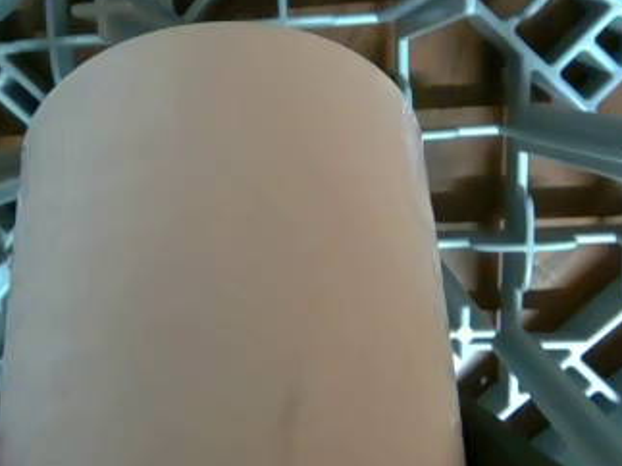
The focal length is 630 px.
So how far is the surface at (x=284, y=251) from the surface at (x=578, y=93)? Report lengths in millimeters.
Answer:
Around 172 millimetres, point to point.
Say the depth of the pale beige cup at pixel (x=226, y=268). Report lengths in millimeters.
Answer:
The pale beige cup at pixel (x=226, y=268) sits about 72 millimetres away.
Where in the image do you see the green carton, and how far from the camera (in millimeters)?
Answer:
The camera can't see the green carton from here.
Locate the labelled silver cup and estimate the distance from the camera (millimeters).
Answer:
I can't see the labelled silver cup here.
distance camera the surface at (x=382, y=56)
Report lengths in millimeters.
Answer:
About 211 millimetres.
